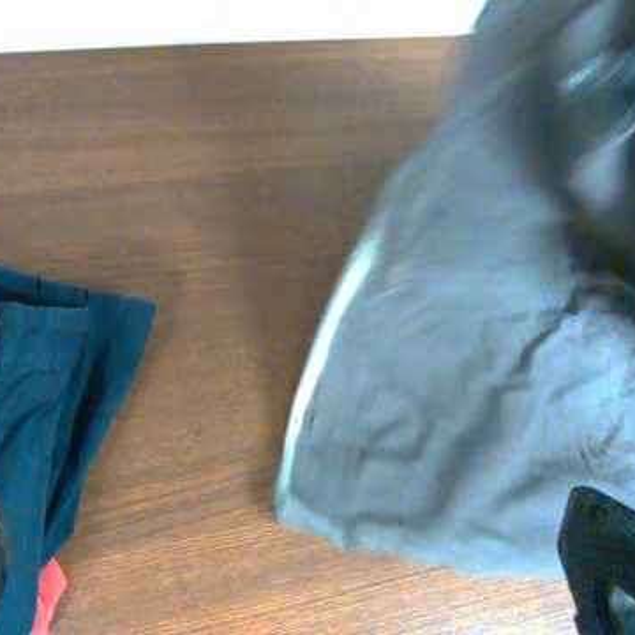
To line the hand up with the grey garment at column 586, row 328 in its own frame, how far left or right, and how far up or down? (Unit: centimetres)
Right by 23.4 centimetres, down by 13.2 centimetres.
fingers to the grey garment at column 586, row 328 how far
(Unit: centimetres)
42.5 centimetres.
